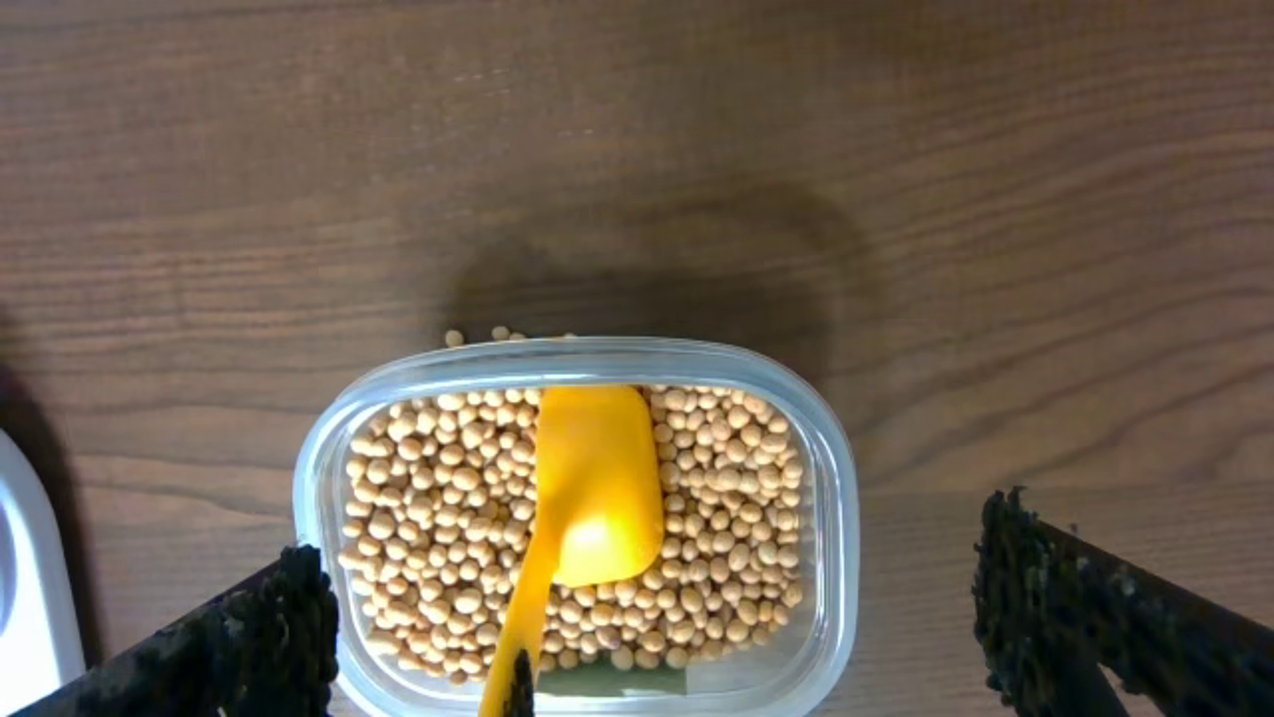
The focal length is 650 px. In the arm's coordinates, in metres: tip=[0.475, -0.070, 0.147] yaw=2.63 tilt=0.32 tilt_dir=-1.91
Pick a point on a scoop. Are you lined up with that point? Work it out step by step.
Scoop: at (600, 498)
Where the gripper would land: (651, 431)
Error right in the image: about -0.013 m
Error up in the image: about -0.015 m
Image right, in the arm's axes = (cos(yaw), sin(yaw)) = (cos(2.63), sin(2.63)) = (-0.872, 0.490)
Image up, in the arm's axes = (-sin(yaw), cos(yaw)) = (-0.490, -0.872)
Move = error right * image right + error up * image up = -0.013 * (-0.872, 0.490) + (-0.015) * (-0.490, -0.872) = (0.019, 0.007) m
New position = tip + move = (0.475, -0.070) + (0.019, 0.007) = (0.494, -0.063) m
Distance to move = sqrt(0.019^2 + 0.007^2) = 0.02025 m
Lined up (within 0.02 m)? 0.02025 >= 0.02, so no
